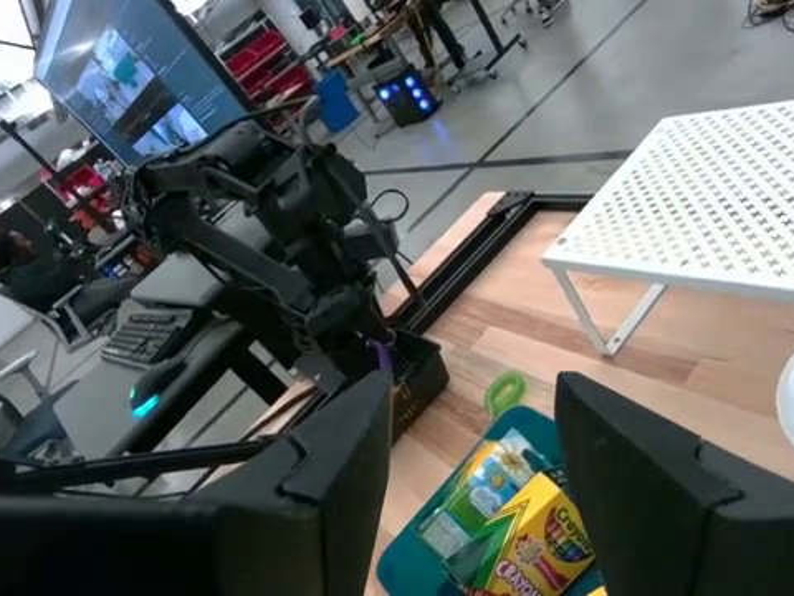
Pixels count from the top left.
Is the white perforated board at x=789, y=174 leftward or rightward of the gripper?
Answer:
Right
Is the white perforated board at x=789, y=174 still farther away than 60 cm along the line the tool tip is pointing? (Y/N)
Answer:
N
